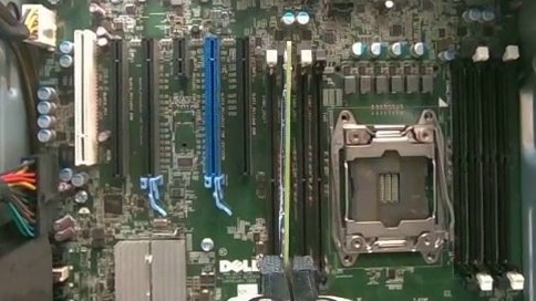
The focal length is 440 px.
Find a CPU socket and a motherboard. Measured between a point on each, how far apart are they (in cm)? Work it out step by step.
CPU socket: pixel (391, 205), depth ≈ 28.8 cm
Motherboard: pixel (238, 120), depth ≈ 28.8 cm
Difference across the image ≈ 11.6 cm
Depth difference = 28.8 - 28.8 = 0.0 cm
Distance = √(difference across the image² + depth difference²) = √(11.6² + 0.0²) = 11.6 cm
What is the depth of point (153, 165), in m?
0.283
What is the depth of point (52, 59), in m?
0.287
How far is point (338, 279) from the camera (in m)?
0.289
